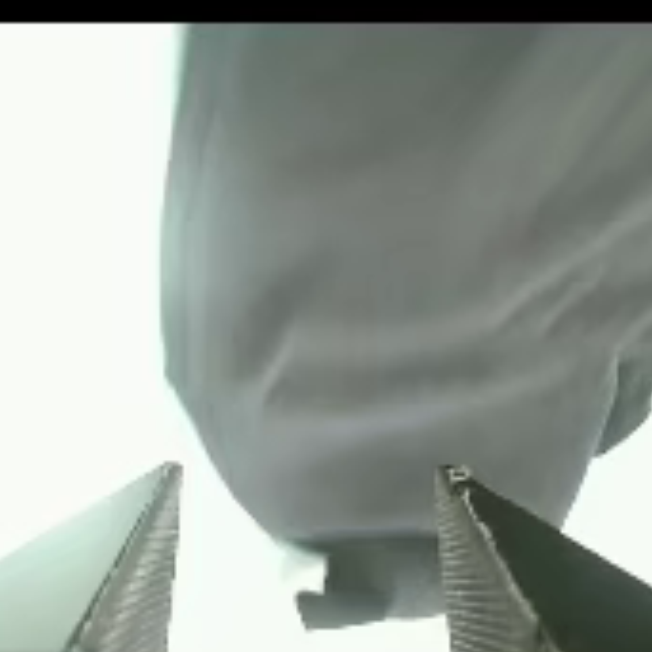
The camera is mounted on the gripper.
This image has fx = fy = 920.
If you measured from the camera, would the spot at (x=390, y=402) or the spot at (x=390, y=81) be closer?

spot at (x=390, y=81)

How far does the spot at (x=242, y=146) lie from the point of view of this shot in metres? Leave out the unit.

0.208

How much distance separates the camera from the spot at (x=150, y=276) in metres? Leave out the unit.

0.224

